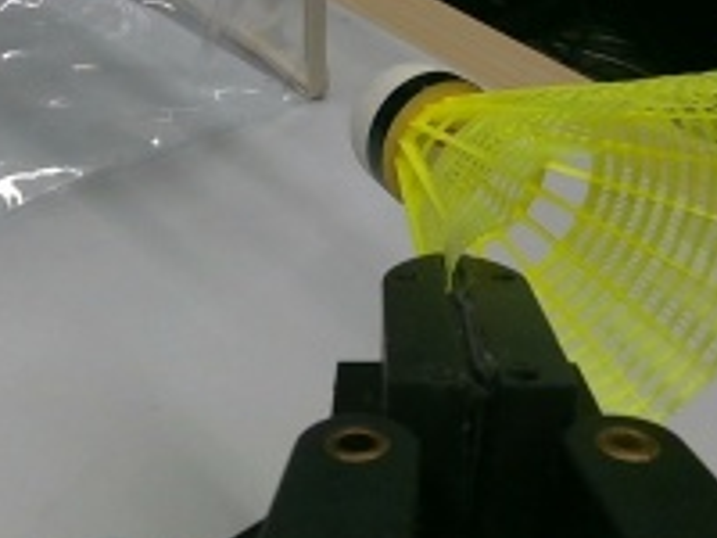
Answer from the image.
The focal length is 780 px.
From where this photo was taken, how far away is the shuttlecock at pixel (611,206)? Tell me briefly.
The range from the camera to the shuttlecock at pixel (611,206) is 12.5 centimetres.

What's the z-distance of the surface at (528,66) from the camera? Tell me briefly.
Looking through the camera, the surface at (528,66) is about 44.5 centimetres away.

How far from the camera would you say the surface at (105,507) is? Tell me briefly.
The depth of the surface at (105,507) is 20.1 centimetres.

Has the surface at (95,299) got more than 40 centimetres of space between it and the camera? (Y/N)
N

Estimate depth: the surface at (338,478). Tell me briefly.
The estimated depth of the surface at (338,478) from the camera is 6.6 centimetres.

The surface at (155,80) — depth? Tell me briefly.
The range from the camera to the surface at (155,80) is 35.1 centimetres.

